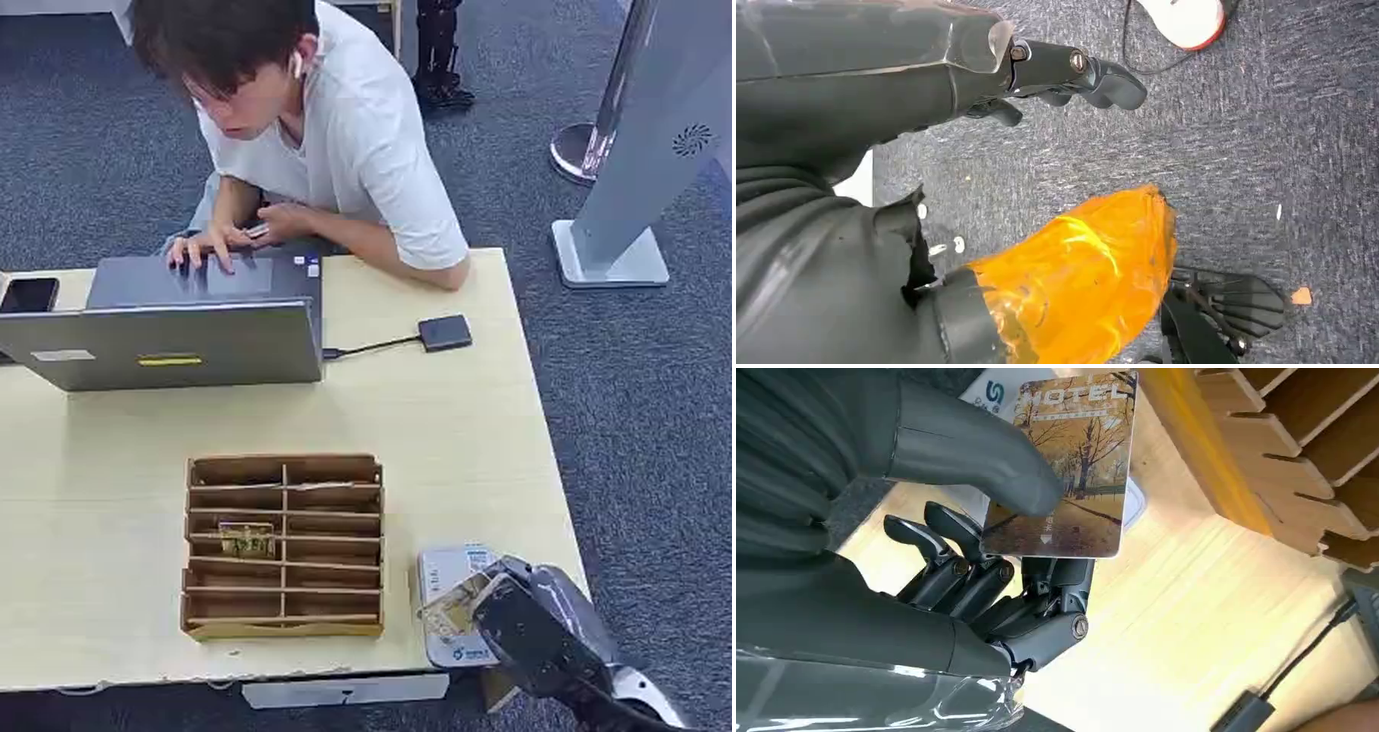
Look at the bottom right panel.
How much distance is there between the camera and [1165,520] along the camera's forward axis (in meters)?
0.254

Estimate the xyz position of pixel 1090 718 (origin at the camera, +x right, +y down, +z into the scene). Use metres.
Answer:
(0.031, 0.161, 0.317)

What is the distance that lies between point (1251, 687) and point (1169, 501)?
0.947ft

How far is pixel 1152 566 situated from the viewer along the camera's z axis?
0.267 meters

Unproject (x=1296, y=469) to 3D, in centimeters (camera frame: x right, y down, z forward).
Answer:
(11.1, -3.9, 15.2)

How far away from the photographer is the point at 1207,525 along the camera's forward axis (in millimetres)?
269

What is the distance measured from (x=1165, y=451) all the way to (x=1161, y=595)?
121 millimetres

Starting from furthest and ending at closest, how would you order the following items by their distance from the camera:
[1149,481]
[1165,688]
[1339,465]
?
[1165,688], [1149,481], [1339,465]

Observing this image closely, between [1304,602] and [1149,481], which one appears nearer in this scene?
[1149,481]

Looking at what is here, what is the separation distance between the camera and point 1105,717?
32.3 centimetres

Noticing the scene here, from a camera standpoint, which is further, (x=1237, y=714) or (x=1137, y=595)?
(x=1237, y=714)

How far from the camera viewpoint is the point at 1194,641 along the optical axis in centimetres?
32.4

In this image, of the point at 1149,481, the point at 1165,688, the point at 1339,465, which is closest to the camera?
the point at 1339,465

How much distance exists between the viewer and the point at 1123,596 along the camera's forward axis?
270 mm

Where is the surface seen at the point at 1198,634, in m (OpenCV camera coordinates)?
(0.138, 0.080, 0.321)

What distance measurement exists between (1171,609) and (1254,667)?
17.3cm

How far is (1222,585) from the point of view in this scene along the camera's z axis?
304 mm

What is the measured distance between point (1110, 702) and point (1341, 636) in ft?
1.028

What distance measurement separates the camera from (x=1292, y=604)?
0.355 meters

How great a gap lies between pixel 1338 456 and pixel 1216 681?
11.42 inches

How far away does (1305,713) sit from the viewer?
451 millimetres

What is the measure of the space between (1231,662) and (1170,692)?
0.079m
